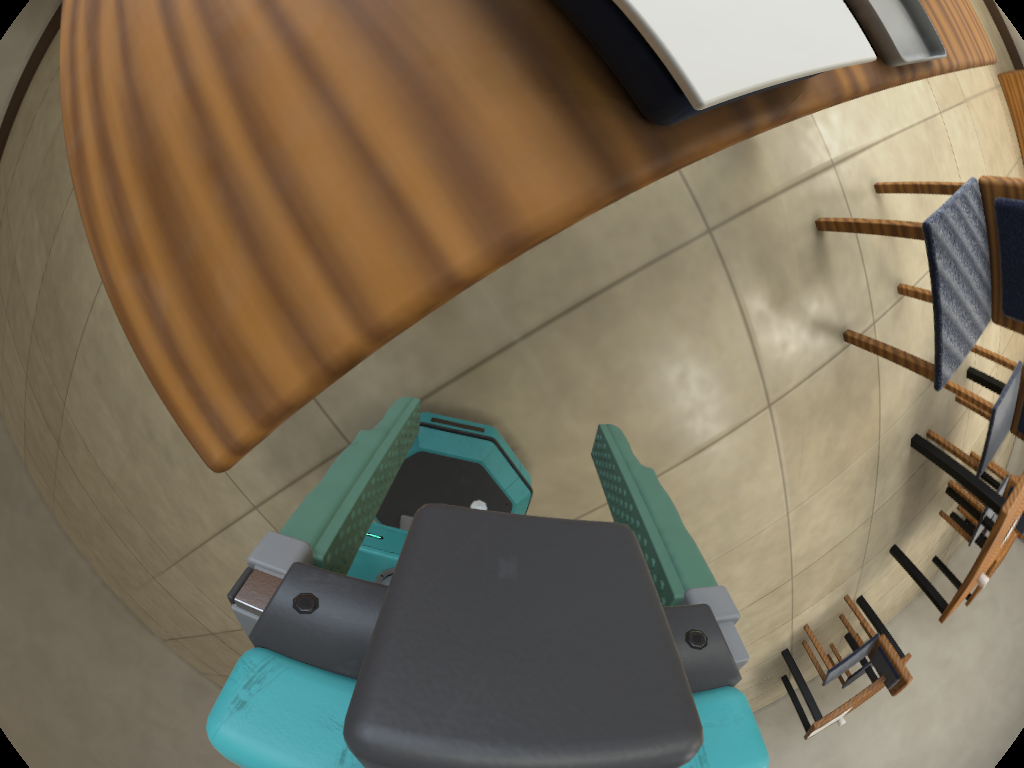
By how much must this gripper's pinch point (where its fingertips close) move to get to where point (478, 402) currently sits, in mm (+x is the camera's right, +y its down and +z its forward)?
(-89, 30, 835)

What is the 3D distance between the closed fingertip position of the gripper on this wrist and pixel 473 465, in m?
0.75

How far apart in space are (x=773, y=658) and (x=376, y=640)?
3.38m

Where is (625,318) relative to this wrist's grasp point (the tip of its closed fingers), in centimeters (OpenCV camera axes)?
(29.6, -19.0, 75.5)

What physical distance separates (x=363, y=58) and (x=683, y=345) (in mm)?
993

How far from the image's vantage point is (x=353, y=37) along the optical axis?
0.11 m

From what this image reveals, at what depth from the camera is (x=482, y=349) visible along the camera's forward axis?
95.0 centimetres

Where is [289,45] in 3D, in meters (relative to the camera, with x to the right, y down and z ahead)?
(-0.113, -0.172, 0.108)

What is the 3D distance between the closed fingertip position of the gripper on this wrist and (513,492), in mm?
804

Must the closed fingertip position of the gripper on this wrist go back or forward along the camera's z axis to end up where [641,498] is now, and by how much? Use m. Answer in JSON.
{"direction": "back", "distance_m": 0.056}

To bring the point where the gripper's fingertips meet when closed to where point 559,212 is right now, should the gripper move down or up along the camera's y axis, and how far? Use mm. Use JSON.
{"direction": "up", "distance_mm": 93}

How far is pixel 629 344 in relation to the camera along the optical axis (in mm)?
947

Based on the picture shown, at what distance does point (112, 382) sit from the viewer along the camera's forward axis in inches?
38.23

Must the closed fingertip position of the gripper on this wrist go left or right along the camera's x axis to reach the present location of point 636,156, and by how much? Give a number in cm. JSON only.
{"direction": "right", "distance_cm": 5.6}

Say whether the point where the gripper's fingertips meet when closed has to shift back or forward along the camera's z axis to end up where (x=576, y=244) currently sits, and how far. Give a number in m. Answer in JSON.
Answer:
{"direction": "forward", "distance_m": 0.690}

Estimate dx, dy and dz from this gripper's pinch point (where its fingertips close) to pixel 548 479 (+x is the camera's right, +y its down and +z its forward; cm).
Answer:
(11.2, 26.8, 92.5)

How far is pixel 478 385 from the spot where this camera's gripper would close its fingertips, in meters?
0.82

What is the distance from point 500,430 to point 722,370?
2.215 feet

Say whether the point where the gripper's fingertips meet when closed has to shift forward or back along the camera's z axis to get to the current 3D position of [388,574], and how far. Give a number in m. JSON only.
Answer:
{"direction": "forward", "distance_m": 0.430}

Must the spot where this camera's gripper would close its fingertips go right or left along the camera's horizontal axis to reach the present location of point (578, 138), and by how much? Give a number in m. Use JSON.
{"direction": "right", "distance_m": 0.030}
